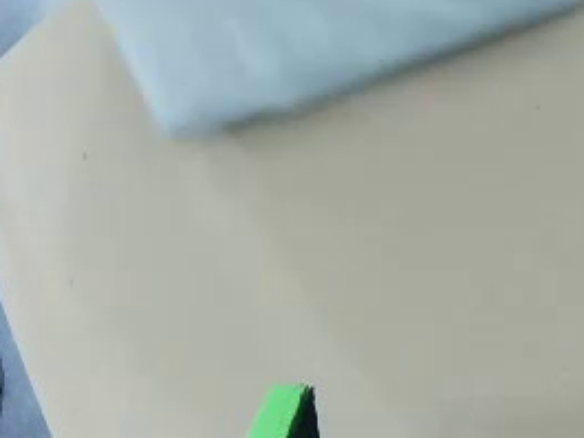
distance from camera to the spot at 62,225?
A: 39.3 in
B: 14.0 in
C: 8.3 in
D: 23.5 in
D
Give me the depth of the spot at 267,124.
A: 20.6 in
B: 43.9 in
A
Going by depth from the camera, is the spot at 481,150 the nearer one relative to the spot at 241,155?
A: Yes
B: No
A
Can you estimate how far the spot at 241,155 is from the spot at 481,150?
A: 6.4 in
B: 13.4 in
A
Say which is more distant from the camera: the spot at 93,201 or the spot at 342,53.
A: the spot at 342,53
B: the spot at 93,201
B
